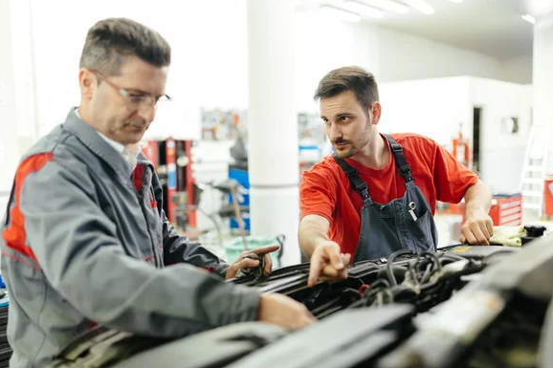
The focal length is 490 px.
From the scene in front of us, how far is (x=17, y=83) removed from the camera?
15.2 ft

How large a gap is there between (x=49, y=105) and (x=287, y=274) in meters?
4.83

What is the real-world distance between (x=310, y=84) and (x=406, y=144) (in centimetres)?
692

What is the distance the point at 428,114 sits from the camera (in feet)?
30.4

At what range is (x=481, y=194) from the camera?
1.99 m

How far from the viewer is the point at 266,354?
679 millimetres

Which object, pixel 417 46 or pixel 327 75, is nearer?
pixel 327 75

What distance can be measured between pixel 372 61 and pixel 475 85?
2060 millimetres

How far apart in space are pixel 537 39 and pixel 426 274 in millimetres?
9480

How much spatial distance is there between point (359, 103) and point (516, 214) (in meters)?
3.90

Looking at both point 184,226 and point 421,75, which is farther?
point 421,75

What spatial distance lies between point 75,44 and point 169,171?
1798mm

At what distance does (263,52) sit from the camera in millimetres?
4031

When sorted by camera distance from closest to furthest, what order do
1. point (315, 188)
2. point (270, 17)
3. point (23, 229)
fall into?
point (23, 229) < point (315, 188) < point (270, 17)

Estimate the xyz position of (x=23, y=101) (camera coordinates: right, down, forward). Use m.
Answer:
(-2.44, -0.79, 4.72)

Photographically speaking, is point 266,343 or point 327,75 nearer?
point 266,343

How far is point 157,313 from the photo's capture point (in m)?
0.86

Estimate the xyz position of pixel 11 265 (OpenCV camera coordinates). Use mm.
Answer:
(-593, 182, 1092)

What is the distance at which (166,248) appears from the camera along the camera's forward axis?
4.90ft

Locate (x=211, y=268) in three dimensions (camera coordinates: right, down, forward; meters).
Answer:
(-0.19, 0.25, 1.47)

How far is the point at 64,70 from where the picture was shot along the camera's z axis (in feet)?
18.0

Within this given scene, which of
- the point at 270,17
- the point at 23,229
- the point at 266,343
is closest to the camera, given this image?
the point at 266,343

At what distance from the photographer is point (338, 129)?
1.89m
